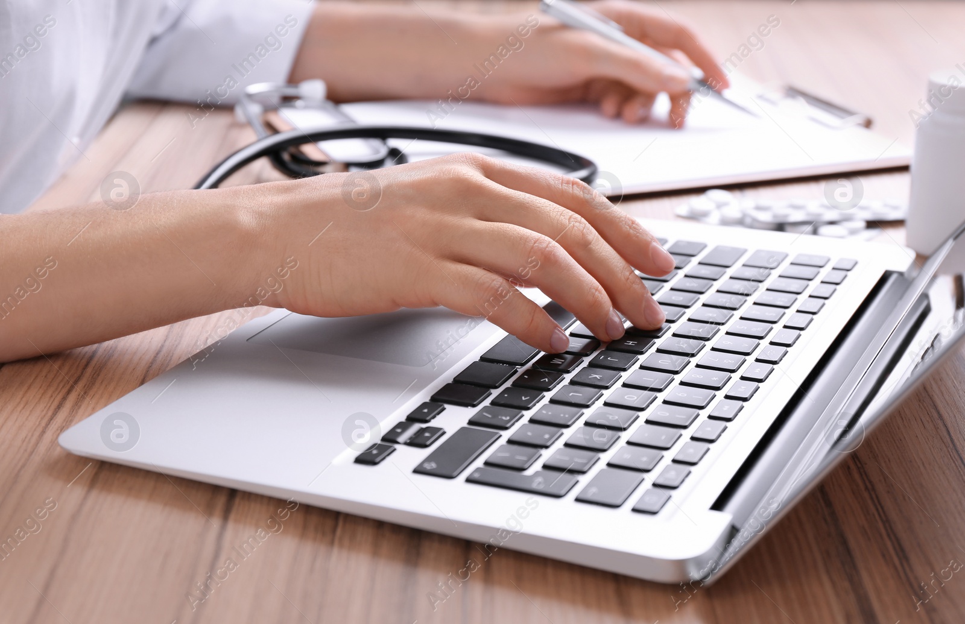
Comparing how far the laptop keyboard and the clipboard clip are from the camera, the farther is the clipboard clip.
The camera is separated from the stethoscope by 65.6 cm.
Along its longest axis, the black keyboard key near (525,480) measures 3.3 cm.
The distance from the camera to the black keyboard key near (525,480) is 38.8 cm.
